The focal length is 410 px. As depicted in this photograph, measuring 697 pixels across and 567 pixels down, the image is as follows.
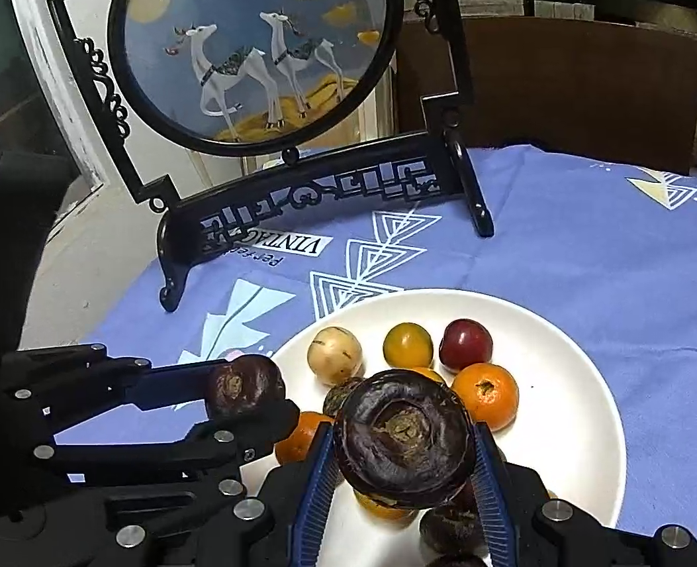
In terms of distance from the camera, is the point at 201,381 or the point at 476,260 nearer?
the point at 201,381

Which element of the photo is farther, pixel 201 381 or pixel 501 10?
pixel 501 10

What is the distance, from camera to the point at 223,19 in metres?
0.330

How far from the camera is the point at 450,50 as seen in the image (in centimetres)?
34.8

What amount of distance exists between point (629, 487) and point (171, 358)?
0.421 meters

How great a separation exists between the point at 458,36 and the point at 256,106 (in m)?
0.214

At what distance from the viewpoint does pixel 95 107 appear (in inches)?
14.57

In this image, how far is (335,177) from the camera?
44.8cm

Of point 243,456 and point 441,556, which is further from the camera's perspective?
point 441,556

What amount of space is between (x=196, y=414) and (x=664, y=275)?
1.440 ft

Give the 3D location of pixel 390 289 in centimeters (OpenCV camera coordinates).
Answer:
(3.9, 0.5, 37.8)

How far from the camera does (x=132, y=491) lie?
0.280 ft

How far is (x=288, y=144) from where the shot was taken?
415 mm

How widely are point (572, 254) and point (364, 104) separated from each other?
0.948m

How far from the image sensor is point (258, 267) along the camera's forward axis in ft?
1.519

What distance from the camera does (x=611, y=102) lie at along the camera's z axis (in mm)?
782

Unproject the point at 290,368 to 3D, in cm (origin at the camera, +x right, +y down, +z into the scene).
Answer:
(-4.4, 6.3, 30.1)
